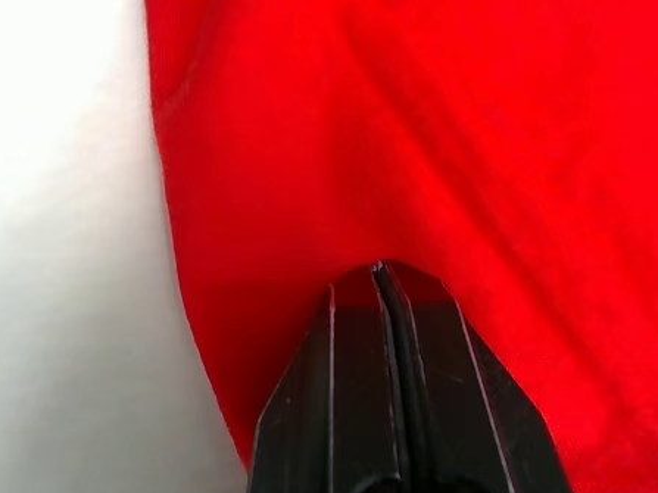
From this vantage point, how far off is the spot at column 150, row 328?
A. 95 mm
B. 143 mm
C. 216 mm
A.
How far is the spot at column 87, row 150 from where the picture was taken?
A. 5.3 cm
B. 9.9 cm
B.
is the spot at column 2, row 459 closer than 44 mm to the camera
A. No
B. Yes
A.
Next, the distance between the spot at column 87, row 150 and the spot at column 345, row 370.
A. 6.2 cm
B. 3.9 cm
A.
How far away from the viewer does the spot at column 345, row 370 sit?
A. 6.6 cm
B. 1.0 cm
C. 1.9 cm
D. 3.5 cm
A.
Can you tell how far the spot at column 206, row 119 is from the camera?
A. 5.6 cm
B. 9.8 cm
B.
